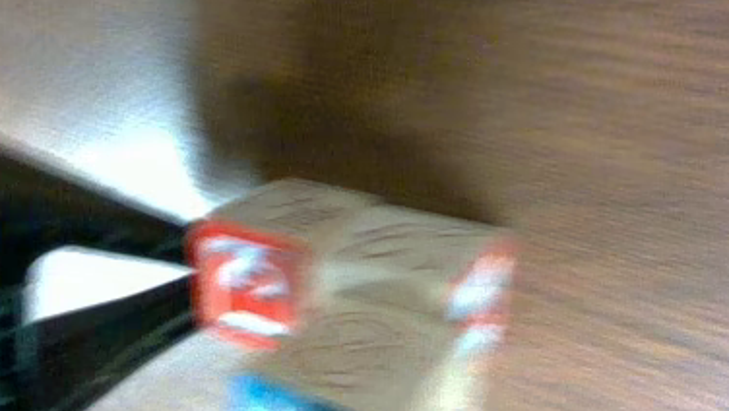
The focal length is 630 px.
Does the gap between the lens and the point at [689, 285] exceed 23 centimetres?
no
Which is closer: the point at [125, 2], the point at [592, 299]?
the point at [592, 299]
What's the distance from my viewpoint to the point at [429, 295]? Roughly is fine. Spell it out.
twelve centimetres
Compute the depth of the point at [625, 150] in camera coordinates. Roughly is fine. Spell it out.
twelve centimetres
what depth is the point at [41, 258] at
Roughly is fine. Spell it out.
twelve centimetres
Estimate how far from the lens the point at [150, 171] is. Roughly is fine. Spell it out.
eighteen centimetres
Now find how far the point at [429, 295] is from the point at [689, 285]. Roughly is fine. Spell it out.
five centimetres
